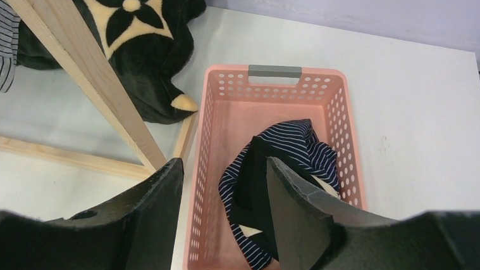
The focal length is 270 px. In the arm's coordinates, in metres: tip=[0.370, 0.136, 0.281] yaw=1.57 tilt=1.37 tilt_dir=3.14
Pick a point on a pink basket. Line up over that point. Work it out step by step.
Pink basket: pixel (244, 105)
Spot straight below the gripper: (226, 230)
Offset right in the image ≈ 0.031 m
Offset up in the image ≈ 0.205 m
Image right, in the arm's axes = (cos(yaw), sin(yaw)) = (cos(1.57), sin(1.57)) = (0.001, 1.000)
Image up, in the arm's axes = (-sin(yaw), cos(yaw)) = (-1.000, 0.001)
Move = offset right × image right + offset up × image up = 0.031 × (0.001, 1.000) + 0.205 × (-1.000, 0.001) = (-0.205, 0.031) m
New position = tip + move = (0.370, 0.136) + (-0.205, 0.031) = (0.165, 0.167) m
Distance to move = √((-0.205)² + 0.031²) = 0.207 m
Lined up already (within 0.02 m)? 0.207 ≥ 0.02, so no
